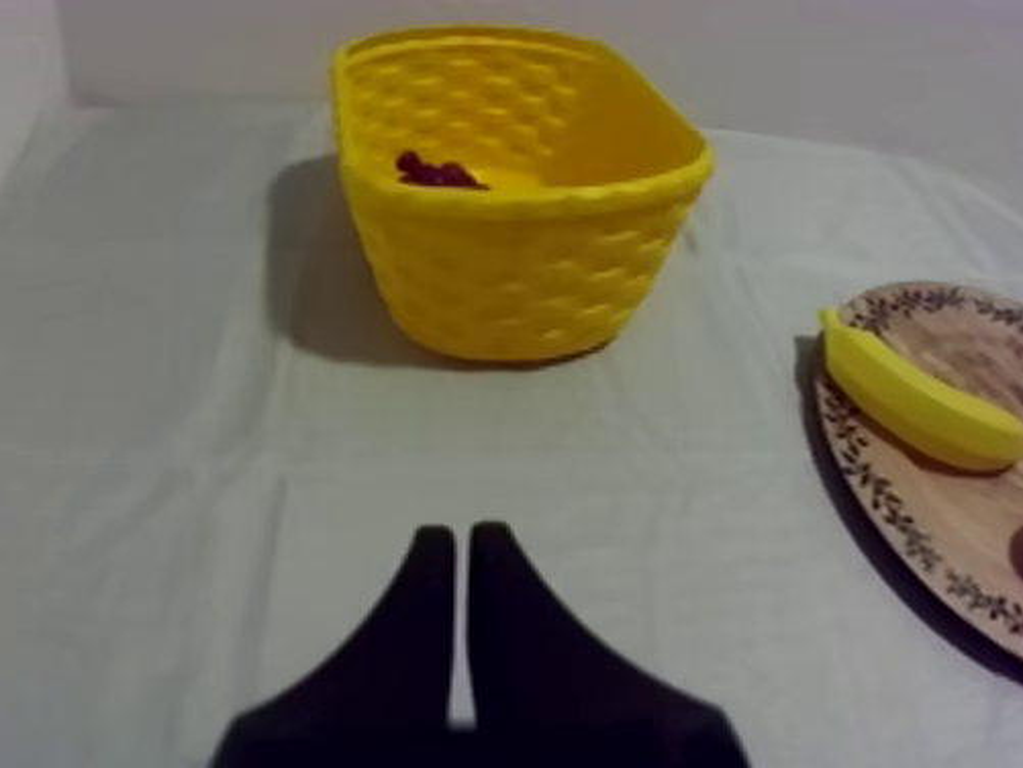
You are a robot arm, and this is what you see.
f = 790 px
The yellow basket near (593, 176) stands 11.4cm high.
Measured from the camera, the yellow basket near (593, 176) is 51.3cm away.
